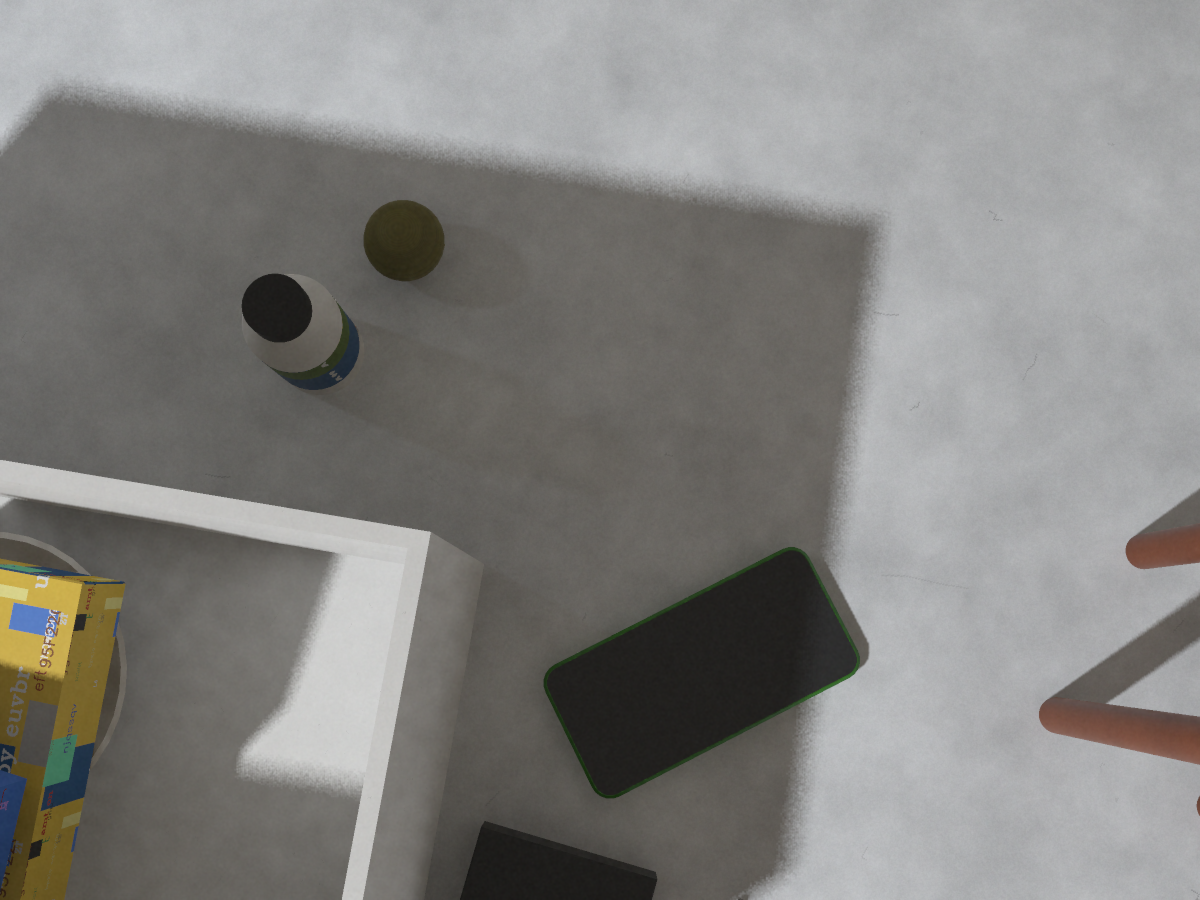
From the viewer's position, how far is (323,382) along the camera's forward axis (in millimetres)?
681

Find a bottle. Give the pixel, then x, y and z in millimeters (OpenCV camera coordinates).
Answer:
(301,333), at (-141, -55, 621)

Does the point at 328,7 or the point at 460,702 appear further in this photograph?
the point at 328,7

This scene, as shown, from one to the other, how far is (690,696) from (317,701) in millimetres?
193

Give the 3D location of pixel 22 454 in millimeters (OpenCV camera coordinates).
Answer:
(-309, 2, 705)

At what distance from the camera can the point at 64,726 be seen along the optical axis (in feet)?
1.945

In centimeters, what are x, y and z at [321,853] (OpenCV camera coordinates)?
(-14.2, 20.6, 67.3)

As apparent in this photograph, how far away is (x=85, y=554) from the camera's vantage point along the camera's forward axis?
2.280 feet

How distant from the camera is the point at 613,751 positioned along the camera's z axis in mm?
675

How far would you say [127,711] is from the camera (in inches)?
26.91

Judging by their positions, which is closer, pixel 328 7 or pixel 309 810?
pixel 309 810

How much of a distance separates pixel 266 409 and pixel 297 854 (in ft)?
0.763

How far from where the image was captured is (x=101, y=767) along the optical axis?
26.75 inches

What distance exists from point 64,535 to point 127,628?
0.198ft

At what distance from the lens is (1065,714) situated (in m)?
0.648

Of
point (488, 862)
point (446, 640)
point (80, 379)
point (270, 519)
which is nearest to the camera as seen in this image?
point (270, 519)

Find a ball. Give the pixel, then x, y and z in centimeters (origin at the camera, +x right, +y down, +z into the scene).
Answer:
[404, 240], at (-10.1, -10.8, 67.8)

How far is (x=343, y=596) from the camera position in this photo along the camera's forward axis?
0.692 m

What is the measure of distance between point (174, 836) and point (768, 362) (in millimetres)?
396
